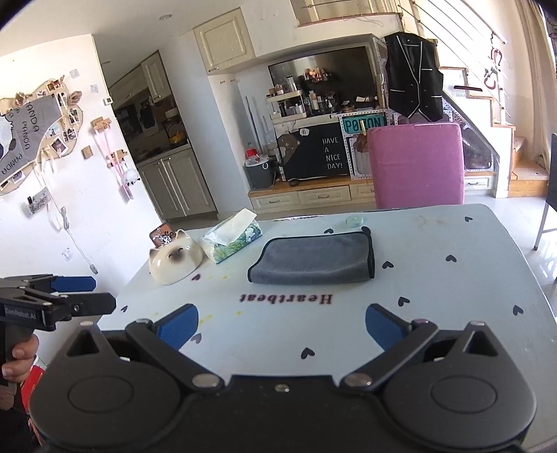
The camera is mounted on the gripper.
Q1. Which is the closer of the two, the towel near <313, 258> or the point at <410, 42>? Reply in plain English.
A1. I'd say the towel near <313, 258>.

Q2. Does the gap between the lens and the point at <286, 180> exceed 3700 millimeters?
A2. No.

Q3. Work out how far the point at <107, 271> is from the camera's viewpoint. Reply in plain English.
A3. Estimated at 1122 millimeters.

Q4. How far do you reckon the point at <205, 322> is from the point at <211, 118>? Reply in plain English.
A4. Straight line: 2094 millimeters.

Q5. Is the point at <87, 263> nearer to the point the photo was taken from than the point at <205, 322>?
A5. No.

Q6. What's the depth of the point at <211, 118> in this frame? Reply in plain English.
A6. Maybe 2125 millimeters.

